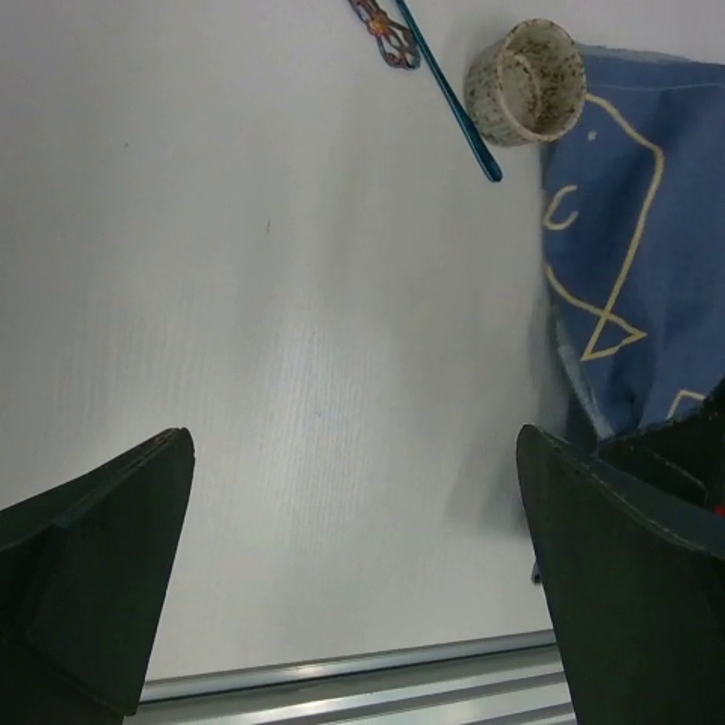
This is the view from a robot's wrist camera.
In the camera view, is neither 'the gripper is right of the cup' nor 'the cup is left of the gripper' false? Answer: no
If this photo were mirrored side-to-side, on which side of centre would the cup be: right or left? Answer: left
